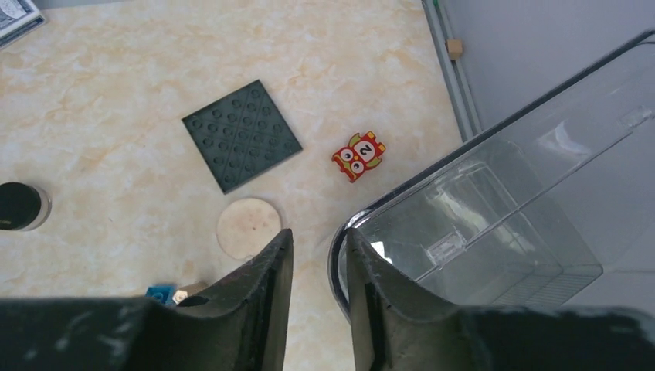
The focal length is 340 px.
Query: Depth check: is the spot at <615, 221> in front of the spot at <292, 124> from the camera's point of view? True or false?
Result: True.
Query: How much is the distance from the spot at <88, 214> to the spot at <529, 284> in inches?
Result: 24.0
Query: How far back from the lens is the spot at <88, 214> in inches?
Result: 17.8
